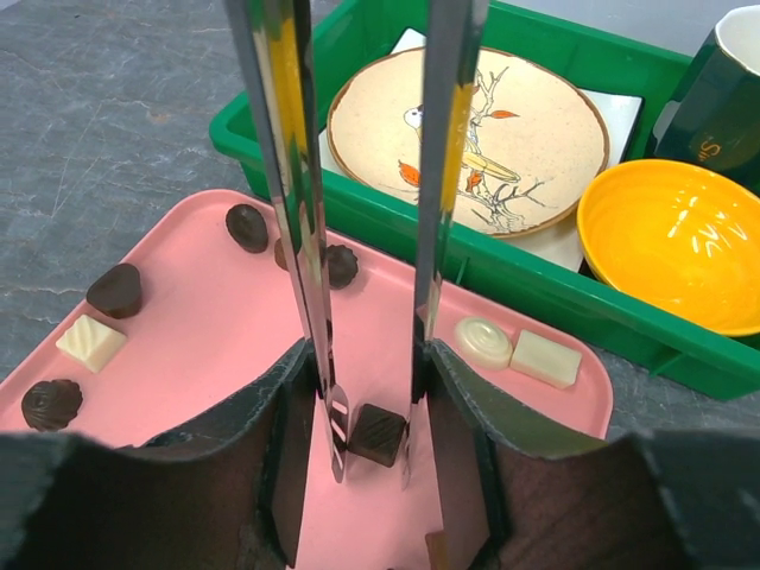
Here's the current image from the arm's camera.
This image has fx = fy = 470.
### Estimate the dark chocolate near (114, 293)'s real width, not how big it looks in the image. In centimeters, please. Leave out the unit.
3.0

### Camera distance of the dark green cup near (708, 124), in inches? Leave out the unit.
11.1

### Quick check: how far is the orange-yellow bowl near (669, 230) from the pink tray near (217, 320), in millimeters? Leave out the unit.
292

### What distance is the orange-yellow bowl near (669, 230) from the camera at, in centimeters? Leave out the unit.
29.4

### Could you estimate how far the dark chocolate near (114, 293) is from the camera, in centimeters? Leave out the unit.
27.7

